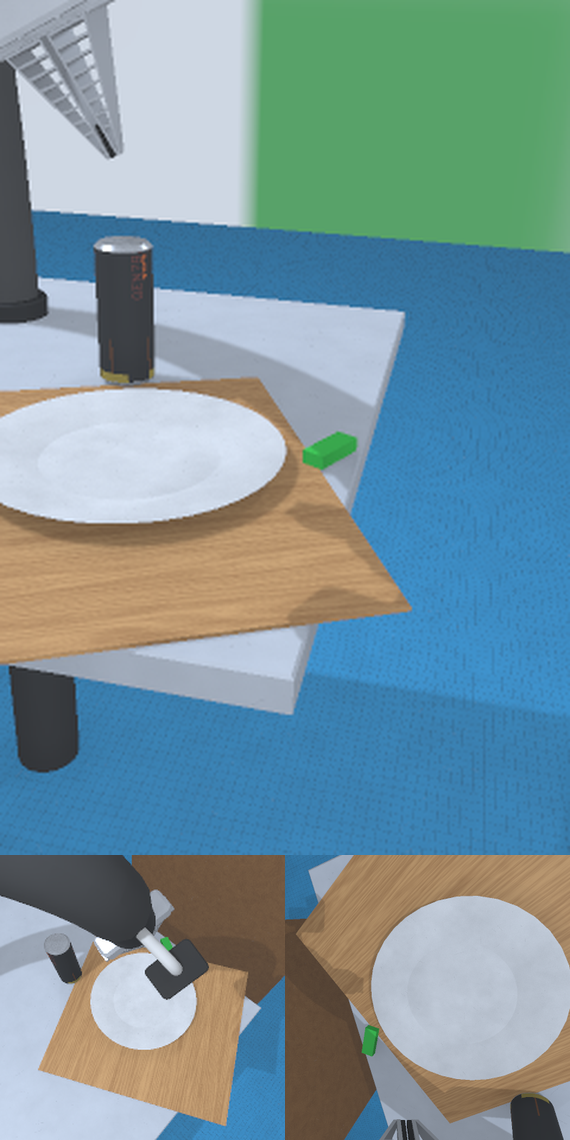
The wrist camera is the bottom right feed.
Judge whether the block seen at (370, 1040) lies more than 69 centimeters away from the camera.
no
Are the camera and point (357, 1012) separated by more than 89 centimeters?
no
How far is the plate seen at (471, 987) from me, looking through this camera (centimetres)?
33.0 centimeters
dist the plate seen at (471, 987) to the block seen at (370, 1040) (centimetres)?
17.6 centimeters
